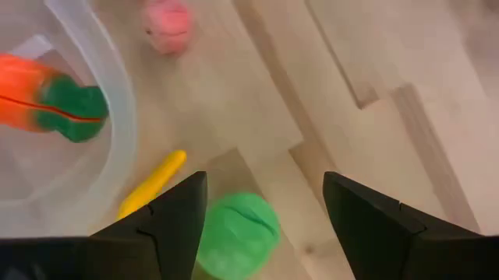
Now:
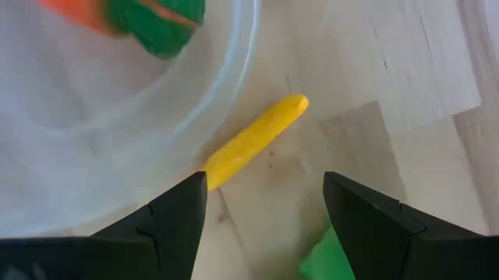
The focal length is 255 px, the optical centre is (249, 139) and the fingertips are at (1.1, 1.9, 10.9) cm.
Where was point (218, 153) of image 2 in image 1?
[128, 198]
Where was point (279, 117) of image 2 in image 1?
[166, 167]
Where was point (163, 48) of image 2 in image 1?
[80, 138]
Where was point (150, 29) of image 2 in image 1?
[67, 129]
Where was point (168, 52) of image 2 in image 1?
[83, 140]
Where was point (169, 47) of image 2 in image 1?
[83, 137]
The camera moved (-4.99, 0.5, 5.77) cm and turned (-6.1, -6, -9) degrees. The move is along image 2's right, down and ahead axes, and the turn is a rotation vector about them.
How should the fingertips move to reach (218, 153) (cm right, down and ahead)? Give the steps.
Same point in image 1: (128, 198)
Lens distortion: small
With the camera's turn undone = (128, 198) rotated by (6.1, 6, 9) degrees = (156, 152)
Shift in x = 156 - 218 = -62 px
Pixels from centre = 156 - 249 = -93 px
Depth = (focal length × move right - pixels from centre × move ahead) / shift = (255 × (-4.99) - (-93) × 5.77) / (-62) = (-1272.45 - (-536.61)) / (-62) = -735.84 / (-62) = 11.9 cm
Right of the camera = (x - centre x) × depth / focal length = (218 - 249) × 11.9 / 255 = -1.4 cm
Down from the camera = (y - centre y) × depth / focal length = (153 - 139) × 11.9 / 255 = 0.7 cm
From the fingertips = (right, down, depth) - fingertips = (-1.4, 0.7, 11.9) - (1.1, 1.9, 10.9) = (-2.5, -1.2, 1.0) cm
If I closed now, would that point be between the fingertips? maybe
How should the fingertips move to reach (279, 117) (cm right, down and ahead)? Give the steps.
Same point in image 1: (166, 167)
Lens distortion: small
With the camera's turn undone = (166, 167) rotated by (6.1, 6, 9) degrees = (194, 129)
Shift in x = 194 - 279 = -85 px
Pixels from centre = 194 - 249 = -55 px
Depth = (focal length × move right - pixels from centre × move ahead) / shift = (255 × (-4.99) - (-55) × 5.77) / (-85) = (-1272.45 - (-317.35)) / (-85) = -955.1 / (-85) = 11.2 cm
Right of the camera = (x - centre x) × depth / focal length = (279 - 249) × 11.2 / 255 = 1.3 cm
Down from the camera = (y - centre y) × depth / focal length = (117 - 139) × 11.2 / 255 = -1.0 cm
From the fingertips = (right, down, depth) - fingertips = (1.3, -1.0, 11.2) - (1.1, 1.9, 10.9) = (0.2, -2.9, 0.3) cm
If I closed now, would that point be between the fingertips? no
